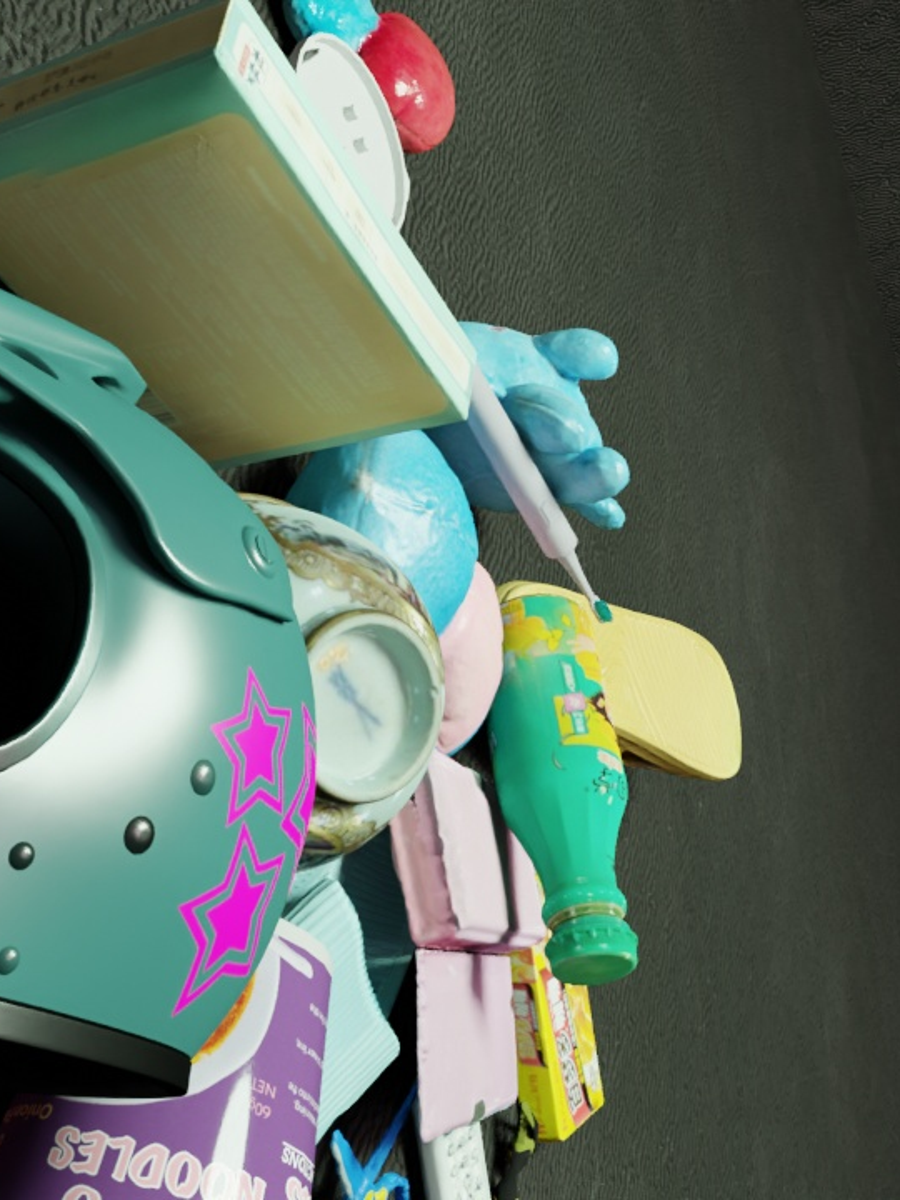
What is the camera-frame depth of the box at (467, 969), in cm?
77.5
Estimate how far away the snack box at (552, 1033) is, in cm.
92.6
